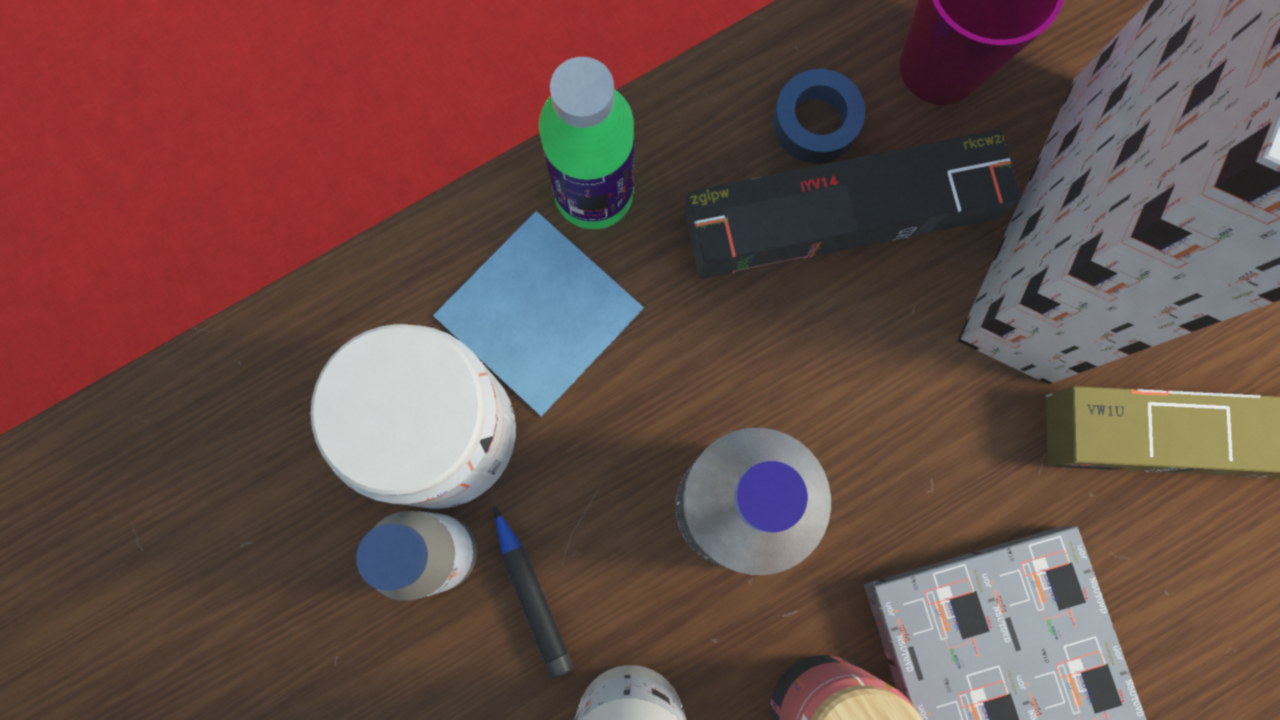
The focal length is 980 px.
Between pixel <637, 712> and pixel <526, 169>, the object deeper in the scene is pixel <526, 169>.
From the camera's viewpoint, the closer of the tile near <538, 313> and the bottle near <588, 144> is the bottle.
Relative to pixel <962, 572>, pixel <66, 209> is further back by 93.8 centimeters.
